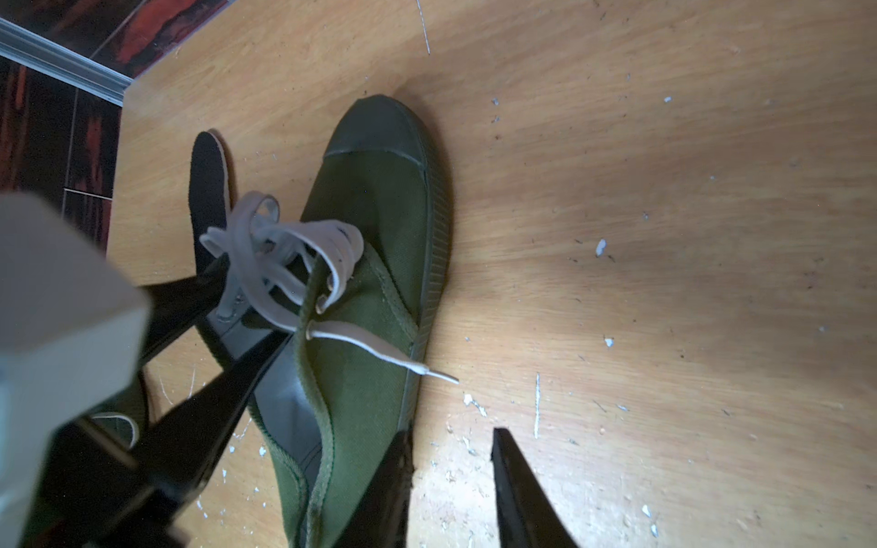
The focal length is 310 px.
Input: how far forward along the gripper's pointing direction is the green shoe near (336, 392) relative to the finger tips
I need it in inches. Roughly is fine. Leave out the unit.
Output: 2
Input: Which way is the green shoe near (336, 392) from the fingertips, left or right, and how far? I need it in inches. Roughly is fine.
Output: 2 left
